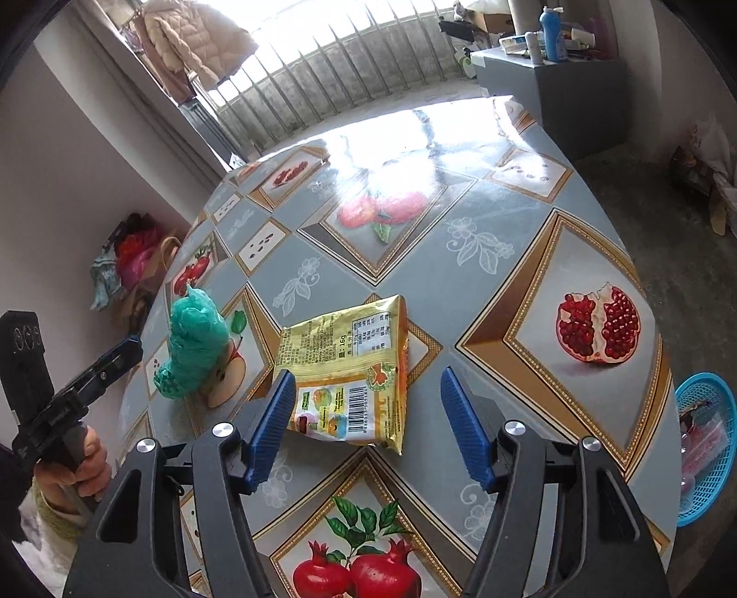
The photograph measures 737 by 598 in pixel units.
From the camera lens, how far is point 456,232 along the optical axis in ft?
0.647

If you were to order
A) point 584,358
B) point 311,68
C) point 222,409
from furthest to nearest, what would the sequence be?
point 311,68 → point 222,409 → point 584,358

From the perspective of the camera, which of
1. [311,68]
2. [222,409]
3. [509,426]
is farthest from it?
[311,68]

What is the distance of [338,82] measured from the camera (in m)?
1.647

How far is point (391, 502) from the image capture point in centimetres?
12.5

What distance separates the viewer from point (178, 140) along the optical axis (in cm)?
94.0

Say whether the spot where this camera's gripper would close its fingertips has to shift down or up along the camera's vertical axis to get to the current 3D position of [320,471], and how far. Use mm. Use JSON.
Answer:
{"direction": "down", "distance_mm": 65}

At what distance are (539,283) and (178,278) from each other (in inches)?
18.12

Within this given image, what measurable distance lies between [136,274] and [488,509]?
1350 millimetres

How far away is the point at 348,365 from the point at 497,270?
11.1 centimetres

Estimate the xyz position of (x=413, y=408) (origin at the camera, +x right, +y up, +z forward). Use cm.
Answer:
(2.7, -5.8, 14.9)

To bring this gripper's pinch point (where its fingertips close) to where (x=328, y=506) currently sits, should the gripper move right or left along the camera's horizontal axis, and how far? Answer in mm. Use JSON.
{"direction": "left", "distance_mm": 23}

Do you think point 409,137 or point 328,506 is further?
point 409,137

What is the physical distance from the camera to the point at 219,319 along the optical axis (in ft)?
0.710

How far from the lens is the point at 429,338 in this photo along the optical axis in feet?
0.546

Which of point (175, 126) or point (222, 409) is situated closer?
point (222, 409)

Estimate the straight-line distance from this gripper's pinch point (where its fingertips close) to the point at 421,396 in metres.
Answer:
0.040

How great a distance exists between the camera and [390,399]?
0.140 meters

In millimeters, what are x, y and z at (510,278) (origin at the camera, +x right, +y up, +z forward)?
(91, 17, 162)

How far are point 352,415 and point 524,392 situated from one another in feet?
0.305

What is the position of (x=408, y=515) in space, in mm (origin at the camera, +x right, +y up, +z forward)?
(23, -111, 117)

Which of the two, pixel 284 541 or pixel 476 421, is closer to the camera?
pixel 476 421

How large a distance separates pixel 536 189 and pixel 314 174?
10.59 inches

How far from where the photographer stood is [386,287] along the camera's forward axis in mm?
199

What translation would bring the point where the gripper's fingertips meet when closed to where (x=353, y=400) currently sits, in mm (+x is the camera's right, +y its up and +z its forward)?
(-7, -16, 19)

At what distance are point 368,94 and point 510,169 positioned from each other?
2130 mm

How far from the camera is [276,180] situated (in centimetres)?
39.2
